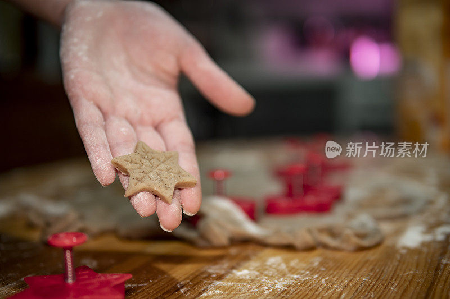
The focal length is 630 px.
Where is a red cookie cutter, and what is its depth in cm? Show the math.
Pixel: (74, 277)
Edges: (23, 278), (129, 278)
Apparent span = 129 - 23 = 106 px
Actual span ≈ 6.3 cm
Depth = focal length × actual span / apparent span = 630 × 6.3 / 106 = 37.4 cm
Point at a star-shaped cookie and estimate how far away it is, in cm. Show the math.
Pixel: (153, 171)
Edges: (111, 160), (194, 184)
Apparent span = √((194 - 111)² + (184 - 160)²) = 86 px
Actual span ≈ 5.7 cm
Depth = focal length × actual span / apparent span = 630 × 5.7 / 86 = 41.8 cm
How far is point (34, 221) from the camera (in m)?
0.535
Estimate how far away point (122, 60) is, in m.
0.510
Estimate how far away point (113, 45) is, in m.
0.511
